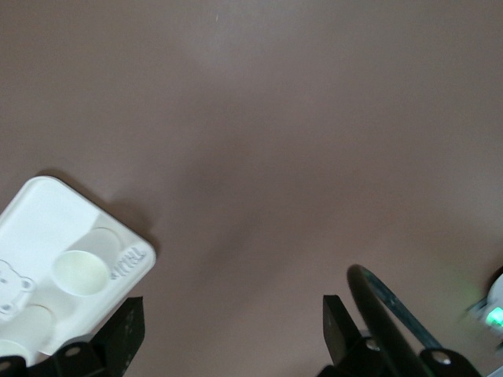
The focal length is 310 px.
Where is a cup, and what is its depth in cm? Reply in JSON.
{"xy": [82, 267], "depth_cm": 42.3}
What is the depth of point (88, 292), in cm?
42.0
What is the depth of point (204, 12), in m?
0.379
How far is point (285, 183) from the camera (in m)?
0.470
